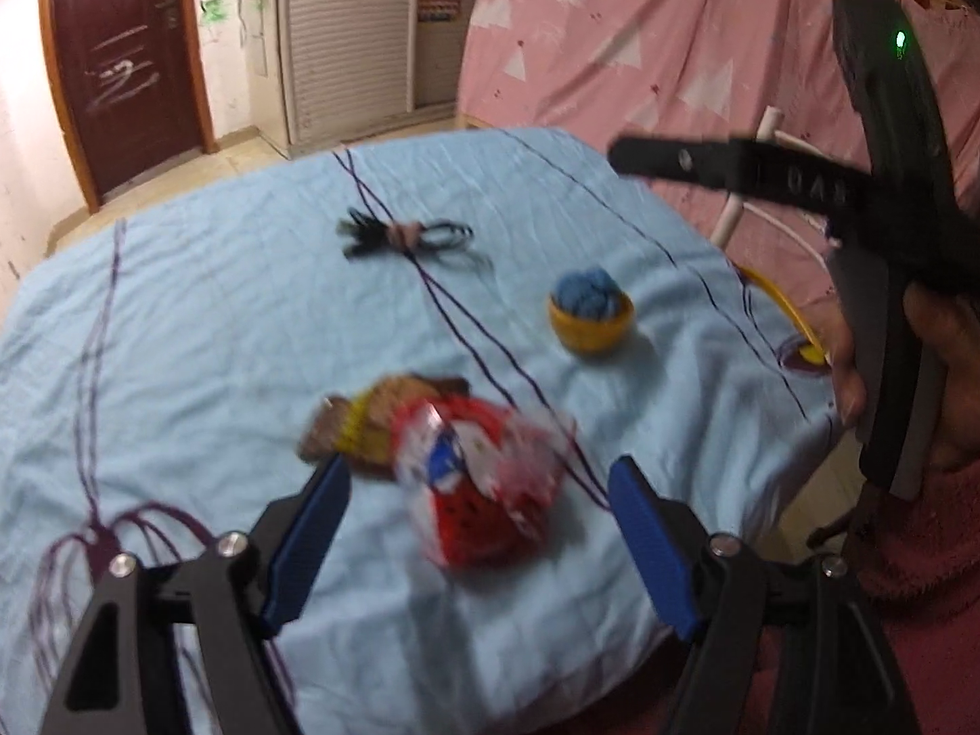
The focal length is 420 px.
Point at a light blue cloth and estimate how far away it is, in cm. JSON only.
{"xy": [240, 315], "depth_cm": 19.5}
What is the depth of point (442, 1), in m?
1.69
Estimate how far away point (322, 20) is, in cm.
136.5
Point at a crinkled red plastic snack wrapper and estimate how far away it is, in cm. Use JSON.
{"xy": [477, 468], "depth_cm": 12.4}
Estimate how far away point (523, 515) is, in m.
0.12
